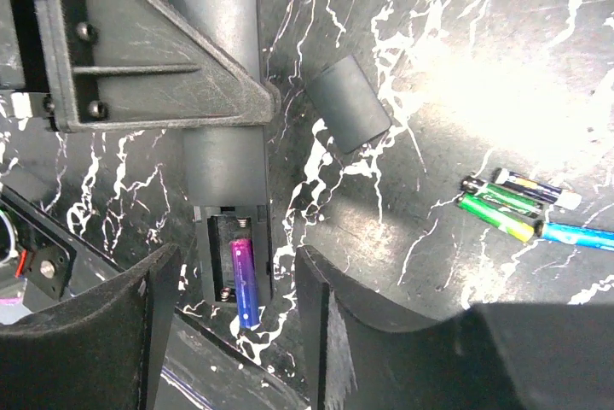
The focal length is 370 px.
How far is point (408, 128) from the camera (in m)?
0.241
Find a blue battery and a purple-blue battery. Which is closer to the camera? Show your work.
Blue battery: at (574, 235), depth ≈ 20.7 cm
Purple-blue battery: at (242, 254), depth ≈ 17.6 cm
Compare the depths: 17.6 < 20.7
Closer: purple-blue battery
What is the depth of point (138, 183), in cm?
33.8
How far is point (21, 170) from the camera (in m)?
0.400
